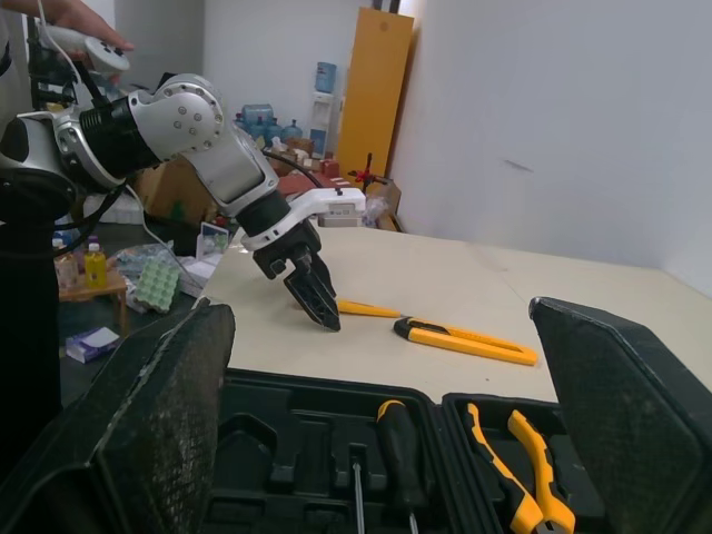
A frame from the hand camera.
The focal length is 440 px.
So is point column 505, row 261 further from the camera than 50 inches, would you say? no
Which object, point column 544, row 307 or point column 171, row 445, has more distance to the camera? point column 544, row 307
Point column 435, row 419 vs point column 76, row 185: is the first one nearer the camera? yes
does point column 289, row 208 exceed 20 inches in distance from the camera no
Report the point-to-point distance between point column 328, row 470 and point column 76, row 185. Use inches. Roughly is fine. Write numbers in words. eleven inches
